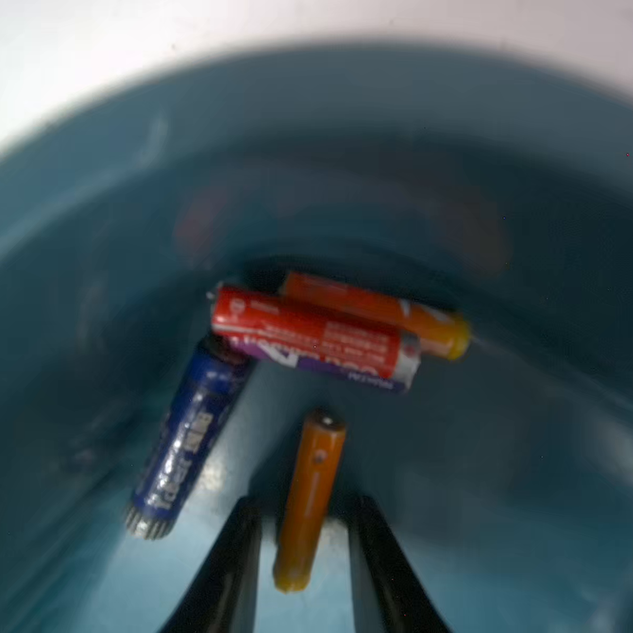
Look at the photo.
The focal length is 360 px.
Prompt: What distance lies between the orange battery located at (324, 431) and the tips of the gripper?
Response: 2.7 centimeters.

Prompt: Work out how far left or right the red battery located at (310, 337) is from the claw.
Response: Right: 0.3 centimeters.

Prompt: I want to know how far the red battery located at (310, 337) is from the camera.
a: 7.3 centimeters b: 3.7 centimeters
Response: a: 7.3 centimeters

